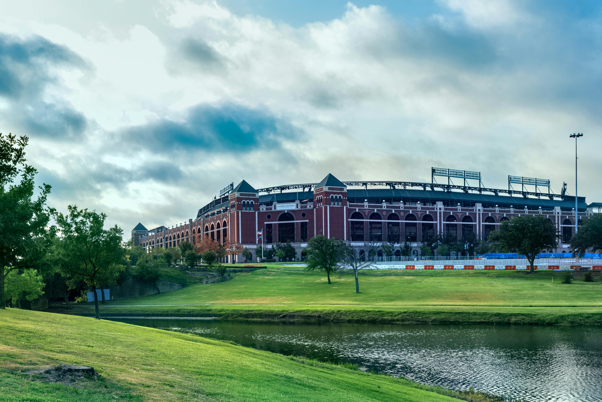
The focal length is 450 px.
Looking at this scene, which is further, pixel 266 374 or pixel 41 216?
pixel 41 216

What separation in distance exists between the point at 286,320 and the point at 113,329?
2338cm

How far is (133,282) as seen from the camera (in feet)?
247

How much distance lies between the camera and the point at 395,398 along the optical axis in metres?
16.3

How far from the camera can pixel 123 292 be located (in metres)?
73.8

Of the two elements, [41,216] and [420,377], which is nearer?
[420,377]

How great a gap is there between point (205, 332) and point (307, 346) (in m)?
12.1

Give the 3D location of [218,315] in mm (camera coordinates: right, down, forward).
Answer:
(-8990, 12503, 49281)

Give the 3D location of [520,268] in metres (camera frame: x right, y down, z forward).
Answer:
(34.24, 10.50, 70.50)

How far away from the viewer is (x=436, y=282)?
61.7 metres

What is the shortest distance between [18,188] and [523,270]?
217 ft

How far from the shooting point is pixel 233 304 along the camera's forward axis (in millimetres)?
55469

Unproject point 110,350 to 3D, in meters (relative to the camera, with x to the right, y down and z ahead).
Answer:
(-6.94, 5.42, 16.44)

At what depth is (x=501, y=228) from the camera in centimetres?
7325

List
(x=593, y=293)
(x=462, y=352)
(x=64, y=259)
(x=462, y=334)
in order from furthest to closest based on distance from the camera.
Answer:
(x=593, y=293)
(x=64, y=259)
(x=462, y=334)
(x=462, y=352)

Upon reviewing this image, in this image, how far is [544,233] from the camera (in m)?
67.7

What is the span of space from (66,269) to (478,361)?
121 ft

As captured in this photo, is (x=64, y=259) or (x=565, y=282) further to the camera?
(x=565, y=282)

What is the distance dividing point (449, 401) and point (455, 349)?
12.2 m

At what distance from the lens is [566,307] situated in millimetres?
42031

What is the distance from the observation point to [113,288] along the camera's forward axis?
7281cm

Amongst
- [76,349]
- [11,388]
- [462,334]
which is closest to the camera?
[11,388]

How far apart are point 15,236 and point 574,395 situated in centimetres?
2879
